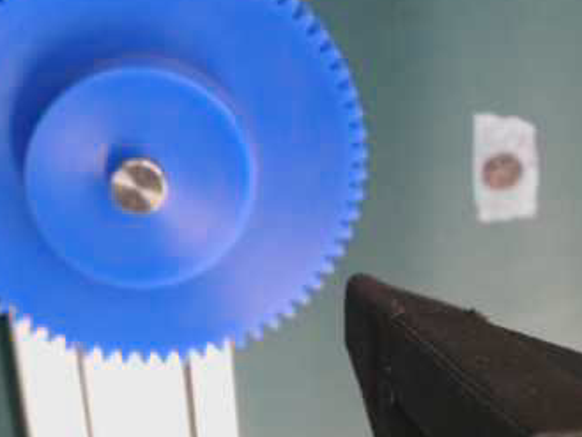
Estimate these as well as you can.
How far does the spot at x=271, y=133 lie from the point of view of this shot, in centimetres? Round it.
~21 centimetres
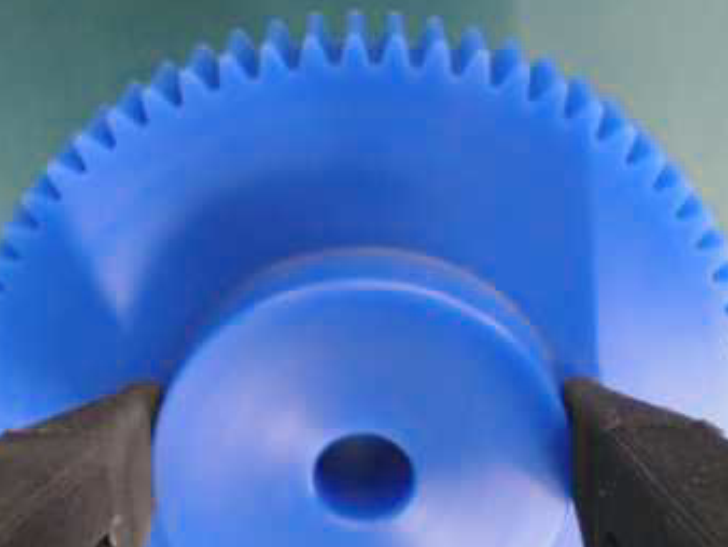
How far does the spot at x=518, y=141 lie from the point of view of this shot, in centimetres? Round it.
~16 centimetres
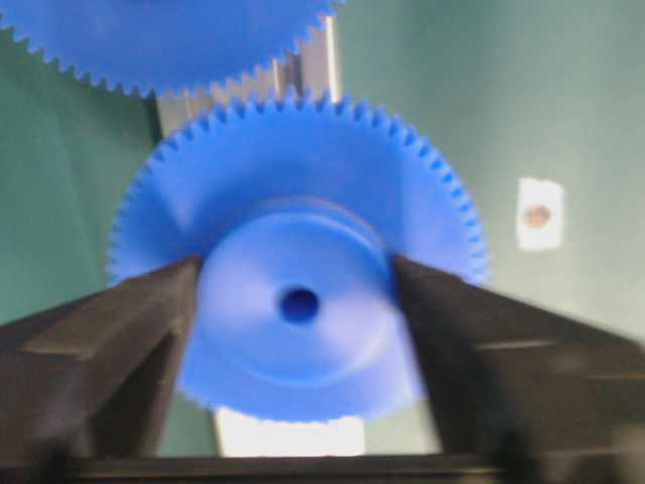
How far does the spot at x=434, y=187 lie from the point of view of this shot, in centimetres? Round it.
~15 centimetres
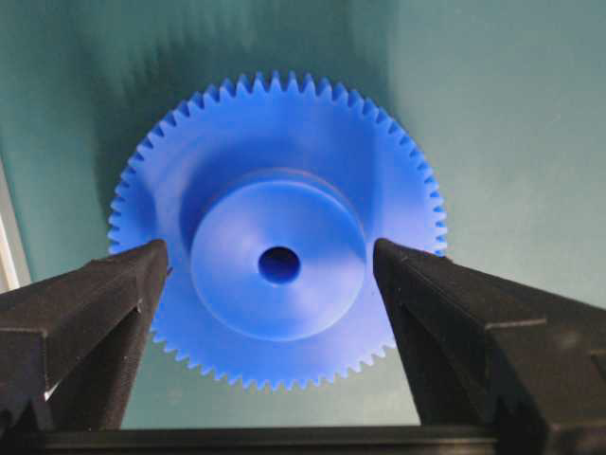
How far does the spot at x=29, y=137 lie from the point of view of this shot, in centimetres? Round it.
~18 centimetres
